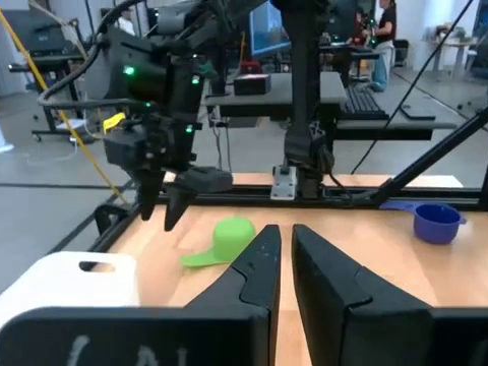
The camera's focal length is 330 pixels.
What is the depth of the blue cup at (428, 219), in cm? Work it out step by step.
True size ~ 13.6 cm
Edges: (392, 201), (456, 233)
Size in the image = sqrt((456 - 392)**2 + (233 - 201)**2) = 72 px
Depth = focal length * true size / size in the image = 330 * 13.6 / 72 = 62.3 cm
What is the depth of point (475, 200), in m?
0.67
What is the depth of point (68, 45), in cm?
386.3
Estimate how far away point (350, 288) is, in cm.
6.5
